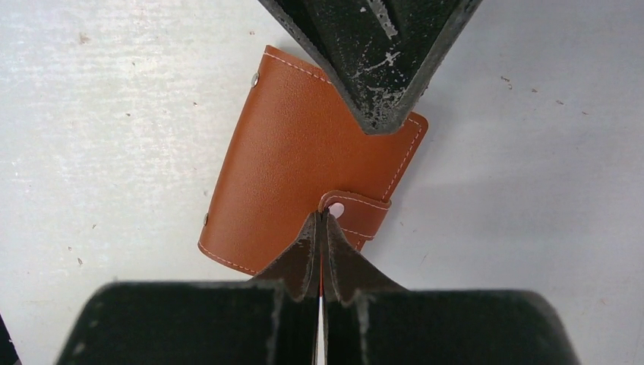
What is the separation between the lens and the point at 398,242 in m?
0.183

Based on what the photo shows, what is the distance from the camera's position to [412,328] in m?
0.030

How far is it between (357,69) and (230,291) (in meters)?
0.076

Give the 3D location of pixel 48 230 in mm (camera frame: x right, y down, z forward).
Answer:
(-150, 26, 175)

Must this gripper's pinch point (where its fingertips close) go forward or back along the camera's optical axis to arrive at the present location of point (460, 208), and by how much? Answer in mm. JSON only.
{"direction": "forward", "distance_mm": 28}

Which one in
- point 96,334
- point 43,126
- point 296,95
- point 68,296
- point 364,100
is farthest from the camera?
point 68,296

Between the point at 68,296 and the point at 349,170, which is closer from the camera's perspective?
the point at 349,170

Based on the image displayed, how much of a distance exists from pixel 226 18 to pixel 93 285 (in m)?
0.166

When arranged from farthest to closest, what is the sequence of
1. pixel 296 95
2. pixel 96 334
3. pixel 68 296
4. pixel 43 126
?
pixel 68 296
pixel 43 126
pixel 296 95
pixel 96 334

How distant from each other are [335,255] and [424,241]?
0.104 meters

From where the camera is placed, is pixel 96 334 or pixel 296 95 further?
pixel 296 95

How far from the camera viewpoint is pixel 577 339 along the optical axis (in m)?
0.210

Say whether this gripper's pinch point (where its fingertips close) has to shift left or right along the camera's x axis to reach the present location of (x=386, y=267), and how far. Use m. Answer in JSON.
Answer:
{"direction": "right", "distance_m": 0.037}

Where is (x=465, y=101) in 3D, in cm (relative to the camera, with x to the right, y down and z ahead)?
(6.9, -4.0, 15.9)

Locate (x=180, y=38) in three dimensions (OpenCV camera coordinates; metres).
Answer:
(-0.065, -0.065, 0.147)

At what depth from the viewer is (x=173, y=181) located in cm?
16.8

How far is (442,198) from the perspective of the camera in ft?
0.575

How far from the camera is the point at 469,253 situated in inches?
7.35

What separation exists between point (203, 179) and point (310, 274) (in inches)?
4.24

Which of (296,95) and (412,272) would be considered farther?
(412,272)

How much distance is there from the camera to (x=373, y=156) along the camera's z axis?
146 mm

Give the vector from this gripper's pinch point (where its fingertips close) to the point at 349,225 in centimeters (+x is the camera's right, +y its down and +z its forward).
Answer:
(1.3, 0.3, 0.5)

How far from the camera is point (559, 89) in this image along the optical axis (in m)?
0.158

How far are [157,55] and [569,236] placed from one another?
0.237 meters

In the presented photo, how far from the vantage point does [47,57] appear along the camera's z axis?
5.82 inches

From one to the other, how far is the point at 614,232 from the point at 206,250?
0.738 feet

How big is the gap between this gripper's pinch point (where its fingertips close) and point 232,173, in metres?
0.046
